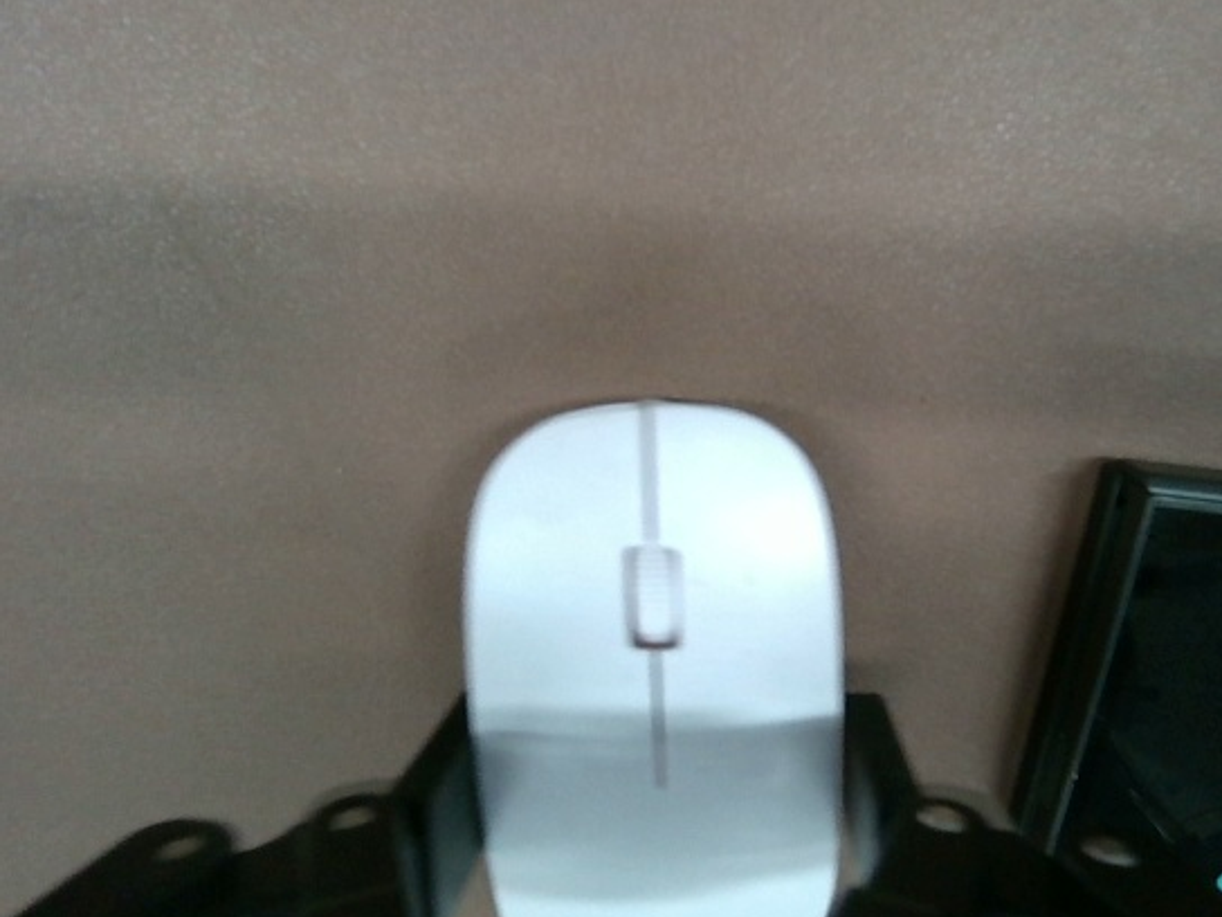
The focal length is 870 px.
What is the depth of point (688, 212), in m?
0.134
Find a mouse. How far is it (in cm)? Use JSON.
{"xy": [657, 612], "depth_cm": 12.9}
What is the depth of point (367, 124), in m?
0.127
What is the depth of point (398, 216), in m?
0.131
